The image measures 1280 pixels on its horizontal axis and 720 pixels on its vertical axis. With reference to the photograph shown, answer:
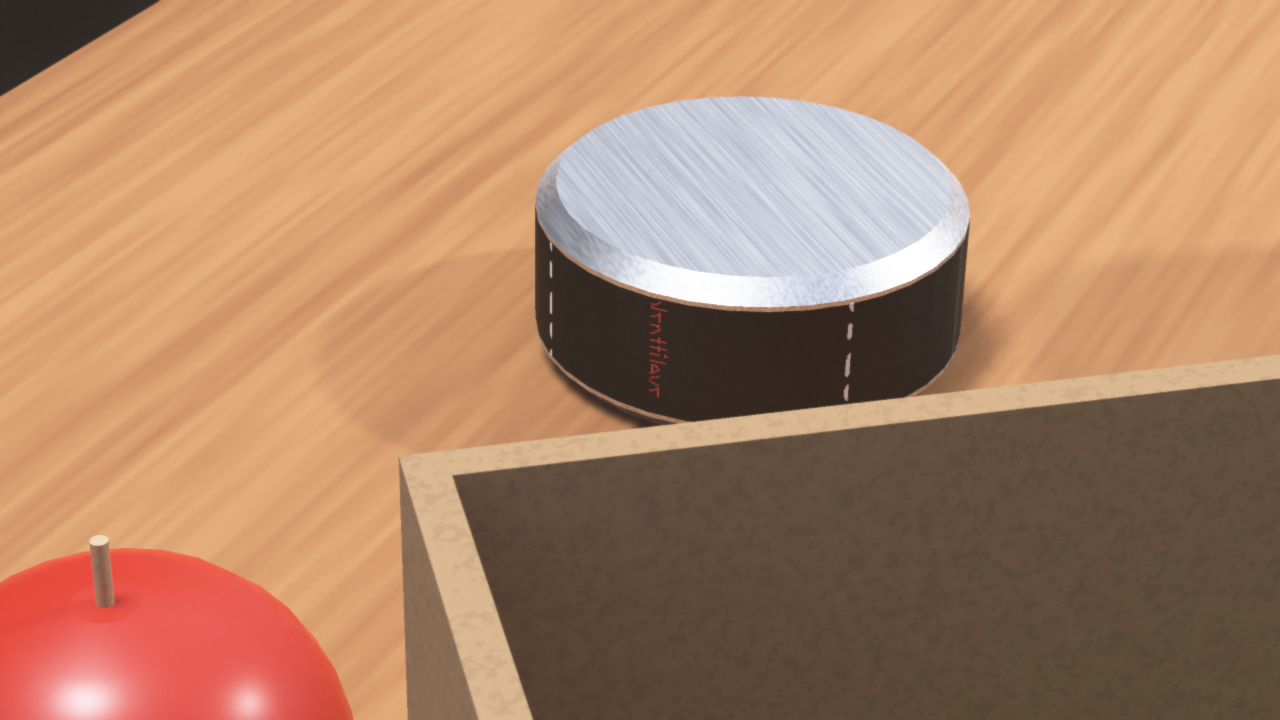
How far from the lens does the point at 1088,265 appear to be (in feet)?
1.917

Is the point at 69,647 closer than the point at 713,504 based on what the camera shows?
No

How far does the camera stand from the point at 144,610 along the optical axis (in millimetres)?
371

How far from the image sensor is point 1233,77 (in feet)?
2.187

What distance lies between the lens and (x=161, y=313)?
1.839 ft

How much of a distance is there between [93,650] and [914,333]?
0.672 ft

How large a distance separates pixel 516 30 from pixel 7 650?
34.4 centimetres

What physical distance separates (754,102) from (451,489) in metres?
0.290

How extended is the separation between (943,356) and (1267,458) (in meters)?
0.218

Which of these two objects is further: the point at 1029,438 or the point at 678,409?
the point at 678,409

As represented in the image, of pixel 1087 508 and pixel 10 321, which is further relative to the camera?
pixel 10 321

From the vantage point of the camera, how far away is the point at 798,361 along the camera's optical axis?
51.1cm

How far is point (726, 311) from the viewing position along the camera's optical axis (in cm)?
50.5

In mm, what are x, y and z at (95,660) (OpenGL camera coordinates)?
(-72, -40, -363)

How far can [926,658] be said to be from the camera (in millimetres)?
321

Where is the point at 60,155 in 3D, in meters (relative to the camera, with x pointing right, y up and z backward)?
(-0.130, 0.046, -0.621)

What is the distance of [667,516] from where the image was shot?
0.302 metres

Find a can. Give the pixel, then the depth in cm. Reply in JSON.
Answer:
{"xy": [748, 260], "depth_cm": 51.1}
